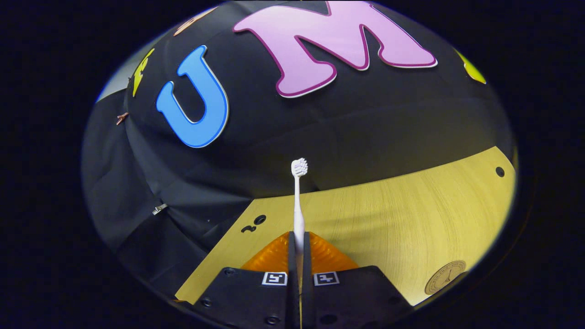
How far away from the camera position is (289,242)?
113mm

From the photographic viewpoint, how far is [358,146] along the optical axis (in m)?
0.313

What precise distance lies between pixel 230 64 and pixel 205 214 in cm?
71.1

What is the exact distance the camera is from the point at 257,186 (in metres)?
0.527

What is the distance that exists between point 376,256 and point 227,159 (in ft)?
1.590

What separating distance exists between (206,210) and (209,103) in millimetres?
566

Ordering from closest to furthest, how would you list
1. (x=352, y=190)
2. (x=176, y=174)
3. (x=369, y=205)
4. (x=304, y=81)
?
(x=304, y=81), (x=369, y=205), (x=352, y=190), (x=176, y=174)

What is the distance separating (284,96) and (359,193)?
351 millimetres

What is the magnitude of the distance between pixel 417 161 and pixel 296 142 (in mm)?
337

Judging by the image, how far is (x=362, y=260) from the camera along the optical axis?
0.209 metres

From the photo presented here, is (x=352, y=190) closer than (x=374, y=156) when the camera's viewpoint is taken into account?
No

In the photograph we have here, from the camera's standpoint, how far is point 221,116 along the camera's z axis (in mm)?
309

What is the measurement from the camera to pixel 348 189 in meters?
0.436

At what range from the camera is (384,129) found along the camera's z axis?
0.262 metres

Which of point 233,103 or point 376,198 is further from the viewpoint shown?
point 376,198

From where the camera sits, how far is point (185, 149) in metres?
0.435

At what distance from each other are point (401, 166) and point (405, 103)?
199 millimetres

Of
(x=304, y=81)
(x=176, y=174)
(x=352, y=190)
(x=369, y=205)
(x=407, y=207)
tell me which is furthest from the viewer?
(x=176, y=174)

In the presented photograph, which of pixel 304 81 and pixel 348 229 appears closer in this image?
pixel 304 81

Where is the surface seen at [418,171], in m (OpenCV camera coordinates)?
(0.367, 0.008, 0.315)

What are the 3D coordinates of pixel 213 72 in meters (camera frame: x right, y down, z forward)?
(-0.182, -0.248, 0.227)

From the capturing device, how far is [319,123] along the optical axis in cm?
29.0

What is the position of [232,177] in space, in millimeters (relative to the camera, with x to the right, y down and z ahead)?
(-222, 38, 503)
